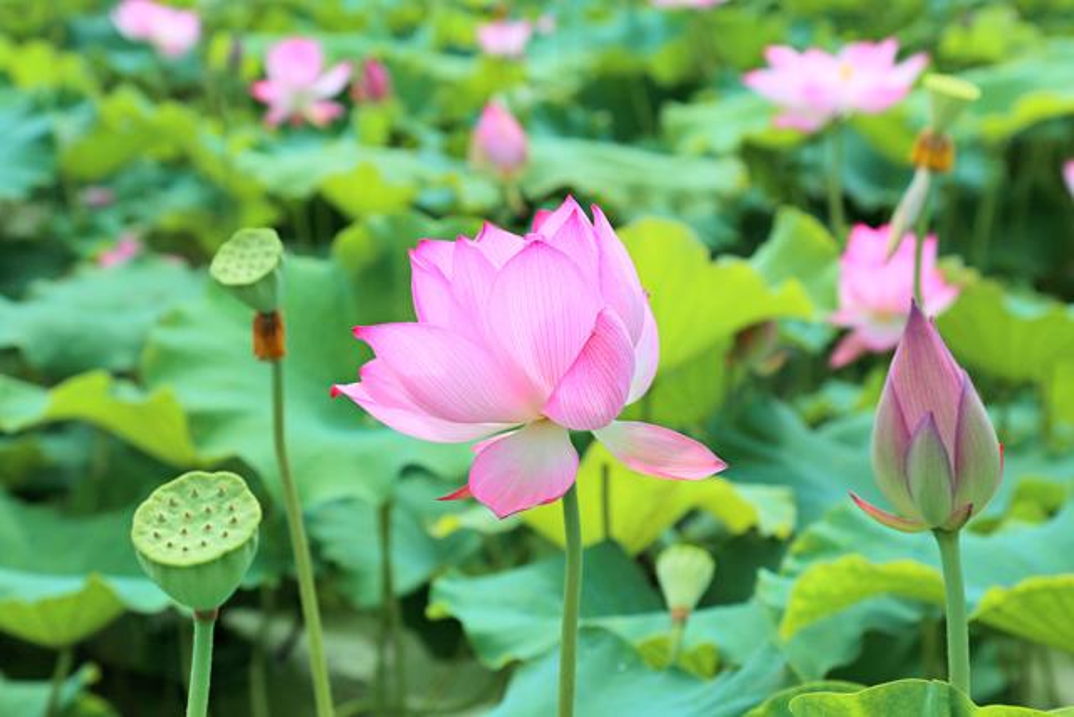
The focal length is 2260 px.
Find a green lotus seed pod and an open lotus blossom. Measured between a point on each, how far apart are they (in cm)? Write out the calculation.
Green lotus seed pod: pixel (198, 536), depth ≈ 131.3 cm
Open lotus blossom: pixel (524, 360), depth ≈ 131.3 cm
Difference in the image plane ≈ 21.5 cm
Depth difference = 131.3 - 131.3 = 0.0 cm
Distance = √(difference in the image plane² + depth difference²) = √(21.5² + 0.0²) = 21.5 cm
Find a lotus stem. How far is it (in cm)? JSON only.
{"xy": [955, 612], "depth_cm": 134.3}
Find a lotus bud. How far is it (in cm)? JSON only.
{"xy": [932, 439], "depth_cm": 130.5}
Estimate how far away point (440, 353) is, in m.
1.298
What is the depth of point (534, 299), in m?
1.299
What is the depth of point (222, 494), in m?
1.343
